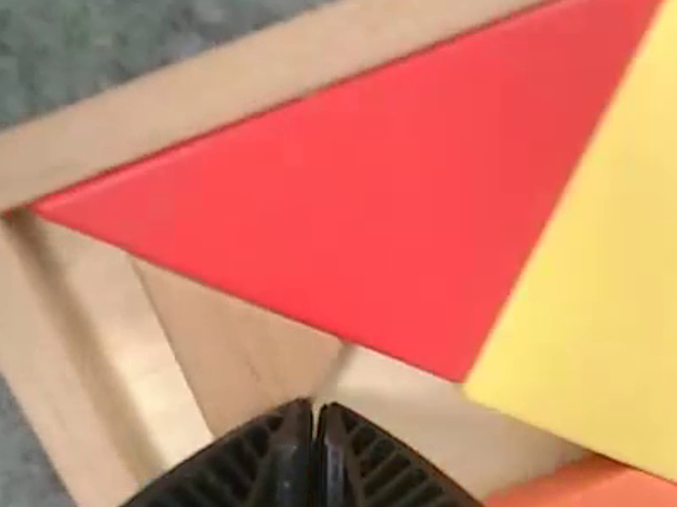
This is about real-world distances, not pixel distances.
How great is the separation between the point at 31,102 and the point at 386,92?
5.0 centimetres

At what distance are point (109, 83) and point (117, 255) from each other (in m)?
0.03

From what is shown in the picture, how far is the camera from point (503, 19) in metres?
0.11

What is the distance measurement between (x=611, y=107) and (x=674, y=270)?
28 millimetres

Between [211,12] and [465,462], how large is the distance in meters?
0.08

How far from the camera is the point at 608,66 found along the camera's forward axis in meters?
0.11

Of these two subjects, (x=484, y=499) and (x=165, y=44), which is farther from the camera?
(x=484, y=499)

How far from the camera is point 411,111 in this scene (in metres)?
0.11

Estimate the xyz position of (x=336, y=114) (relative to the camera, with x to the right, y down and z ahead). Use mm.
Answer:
(0, -19, 106)

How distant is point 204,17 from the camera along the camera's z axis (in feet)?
0.36

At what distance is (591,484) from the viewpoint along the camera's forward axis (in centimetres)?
12.7

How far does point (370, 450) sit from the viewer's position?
0.361ft

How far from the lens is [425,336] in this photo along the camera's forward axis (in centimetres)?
11.5

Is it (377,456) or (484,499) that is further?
(484,499)

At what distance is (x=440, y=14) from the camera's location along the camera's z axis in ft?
0.34

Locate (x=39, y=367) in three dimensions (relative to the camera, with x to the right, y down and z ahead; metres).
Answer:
(-0.043, 0.017, 0.111)

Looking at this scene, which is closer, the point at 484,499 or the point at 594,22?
the point at 594,22

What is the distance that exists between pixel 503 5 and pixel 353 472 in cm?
6.7

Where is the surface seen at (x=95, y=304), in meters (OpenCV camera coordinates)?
(-0.037, 0.008, 0.118)

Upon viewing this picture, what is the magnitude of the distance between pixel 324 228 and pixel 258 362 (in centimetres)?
2.6

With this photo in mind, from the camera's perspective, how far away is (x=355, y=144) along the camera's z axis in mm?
107
